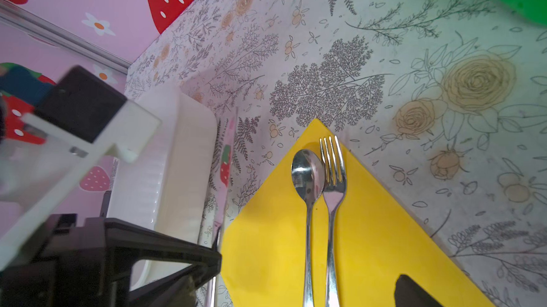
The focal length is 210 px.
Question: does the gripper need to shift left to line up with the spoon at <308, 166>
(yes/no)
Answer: No

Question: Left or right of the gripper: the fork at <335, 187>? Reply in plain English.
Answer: Relative to my fingers, the fork at <335, 187> is on my right.

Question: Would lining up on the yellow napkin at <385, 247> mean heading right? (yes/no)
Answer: Yes

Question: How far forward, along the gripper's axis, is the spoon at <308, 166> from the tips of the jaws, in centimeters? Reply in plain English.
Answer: Depth-wise, along the approach, the spoon at <308, 166> lies in front of the fingers by 10.6 centimeters.

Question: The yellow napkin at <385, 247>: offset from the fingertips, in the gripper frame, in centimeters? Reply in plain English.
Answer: Using the gripper's own axes, the move from the fingertips to the yellow napkin at <385, 247> is 6.9 centimeters right, 3.2 centimeters down and 5.4 centimeters forward.

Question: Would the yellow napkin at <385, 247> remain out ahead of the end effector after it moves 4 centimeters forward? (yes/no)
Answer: Yes

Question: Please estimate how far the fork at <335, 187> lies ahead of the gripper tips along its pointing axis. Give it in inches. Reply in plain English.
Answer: The fingertips would draw even with the fork at <335, 187> after a forward move of 3.9 inches.

